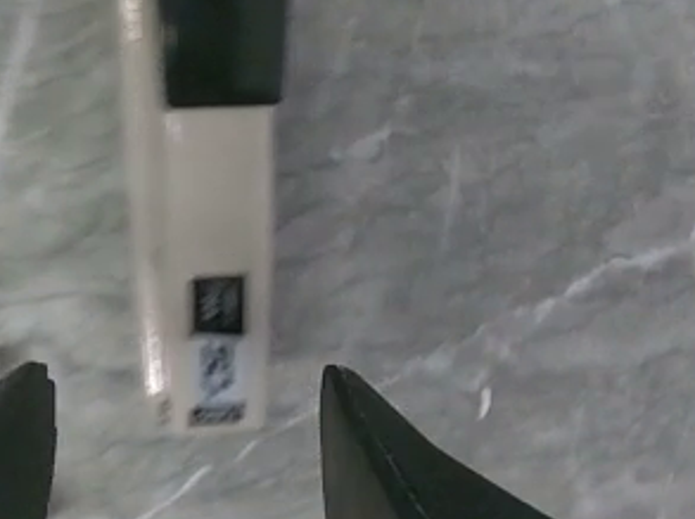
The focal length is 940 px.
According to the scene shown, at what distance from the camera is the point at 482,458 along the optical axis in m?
0.285

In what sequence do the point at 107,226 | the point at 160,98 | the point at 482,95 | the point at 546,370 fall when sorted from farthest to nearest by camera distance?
the point at 546,370 > the point at 482,95 > the point at 107,226 > the point at 160,98

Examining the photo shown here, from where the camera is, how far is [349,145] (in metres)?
0.254

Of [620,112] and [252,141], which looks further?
[620,112]

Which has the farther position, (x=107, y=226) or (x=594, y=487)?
(x=594, y=487)

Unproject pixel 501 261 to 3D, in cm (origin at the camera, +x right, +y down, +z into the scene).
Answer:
(4.3, 0.1, 27.4)

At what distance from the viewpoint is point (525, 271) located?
0.909 ft

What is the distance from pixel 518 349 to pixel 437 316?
0.092ft

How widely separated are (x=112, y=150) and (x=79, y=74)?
0.068 feet

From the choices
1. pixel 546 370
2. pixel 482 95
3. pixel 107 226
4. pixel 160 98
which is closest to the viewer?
pixel 160 98

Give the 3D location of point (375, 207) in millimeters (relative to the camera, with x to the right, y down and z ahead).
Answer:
(7, -14, 259)

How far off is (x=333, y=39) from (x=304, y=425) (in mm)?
107

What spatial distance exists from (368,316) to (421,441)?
154 millimetres

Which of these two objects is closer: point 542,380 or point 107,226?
point 107,226

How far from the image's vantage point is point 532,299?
0.916 ft

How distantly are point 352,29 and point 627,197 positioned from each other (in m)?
0.096

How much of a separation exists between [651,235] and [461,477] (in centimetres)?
20.5

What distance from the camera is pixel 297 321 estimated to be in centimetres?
25.9

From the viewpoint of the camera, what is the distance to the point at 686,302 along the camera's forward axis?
29.5 centimetres

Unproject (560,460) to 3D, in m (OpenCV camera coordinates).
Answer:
(0.064, 0.061, 0.293)

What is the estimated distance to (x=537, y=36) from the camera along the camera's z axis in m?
0.264

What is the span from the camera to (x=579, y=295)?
0.931 ft

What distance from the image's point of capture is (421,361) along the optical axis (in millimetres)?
272
